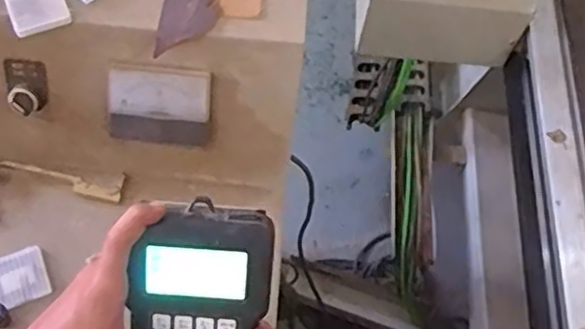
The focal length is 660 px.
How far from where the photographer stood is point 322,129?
1862mm

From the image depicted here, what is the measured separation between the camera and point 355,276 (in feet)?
5.381

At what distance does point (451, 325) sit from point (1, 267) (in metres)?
1.203

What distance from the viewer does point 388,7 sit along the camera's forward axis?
3.575 ft

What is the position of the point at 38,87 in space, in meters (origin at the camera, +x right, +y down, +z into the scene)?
(-0.253, -0.077, 0.645)

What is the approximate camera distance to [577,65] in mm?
1054

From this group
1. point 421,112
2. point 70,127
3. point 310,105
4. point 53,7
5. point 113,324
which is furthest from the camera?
point 310,105

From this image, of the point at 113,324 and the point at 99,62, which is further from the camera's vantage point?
the point at 99,62

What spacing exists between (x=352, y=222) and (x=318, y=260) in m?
0.141

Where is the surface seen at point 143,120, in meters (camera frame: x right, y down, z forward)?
(-0.149, -0.044, 0.655)

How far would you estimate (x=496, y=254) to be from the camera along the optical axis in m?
1.387

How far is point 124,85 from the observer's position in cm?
63.6

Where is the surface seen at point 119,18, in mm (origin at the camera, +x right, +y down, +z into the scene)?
(-164, -139, 620)

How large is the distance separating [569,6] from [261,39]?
2.290 ft

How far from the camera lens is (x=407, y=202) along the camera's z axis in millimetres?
1511

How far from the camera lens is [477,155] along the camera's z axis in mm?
1551

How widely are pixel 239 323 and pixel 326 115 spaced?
1415mm

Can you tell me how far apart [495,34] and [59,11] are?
30.08 inches

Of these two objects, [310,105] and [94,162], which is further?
[310,105]

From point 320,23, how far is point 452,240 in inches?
31.57

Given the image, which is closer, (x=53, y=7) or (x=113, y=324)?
(x=113, y=324)

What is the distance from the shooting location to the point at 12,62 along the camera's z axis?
0.629m

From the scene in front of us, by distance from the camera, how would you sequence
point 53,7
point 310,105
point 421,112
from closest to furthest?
point 53,7 → point 421,112 → point 310,105
